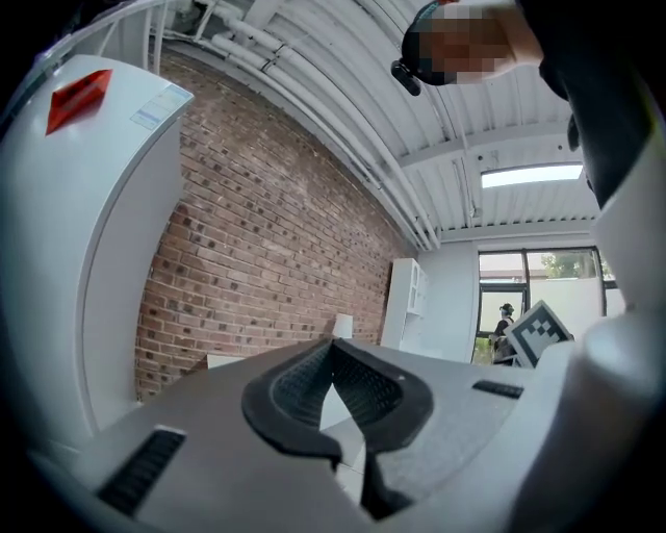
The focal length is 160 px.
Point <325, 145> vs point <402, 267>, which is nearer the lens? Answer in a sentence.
For point <325, 145> versus point <402, 267>, closer to the camera is point <325, 145>.
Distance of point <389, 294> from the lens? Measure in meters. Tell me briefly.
Looking through the camera, point <389, 294> is about 2.11 metres away.
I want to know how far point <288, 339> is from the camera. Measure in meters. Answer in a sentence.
The estimated depth of point <288, 339> from the camera is 1.02 metres.
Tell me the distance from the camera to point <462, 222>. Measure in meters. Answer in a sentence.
The distance from the camera to point <462, 222> comes out to 2.45 metres.
